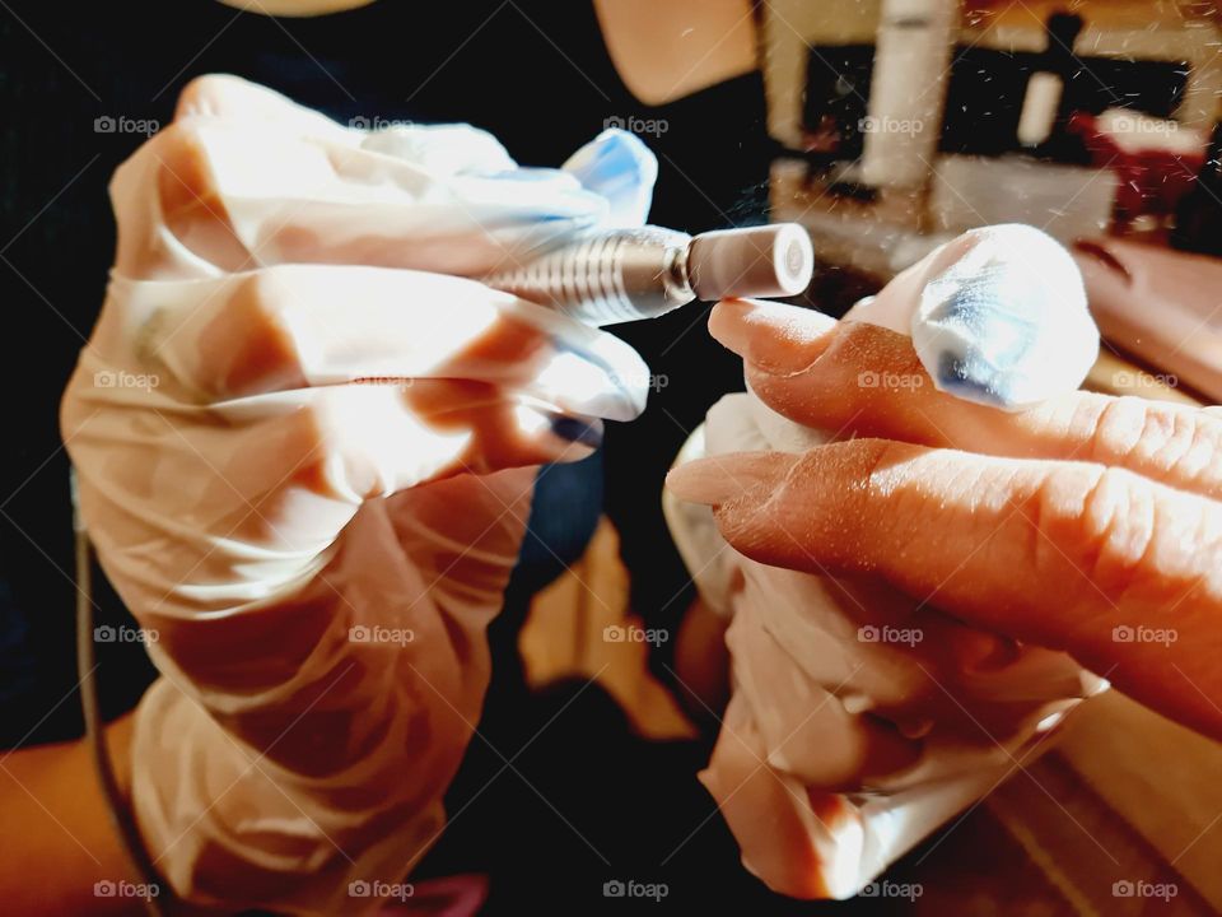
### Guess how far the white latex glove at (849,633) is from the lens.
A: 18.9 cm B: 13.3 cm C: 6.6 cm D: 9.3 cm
B: 13.3 cm

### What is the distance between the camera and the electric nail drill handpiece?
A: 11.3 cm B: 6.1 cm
A: 11.3 cm

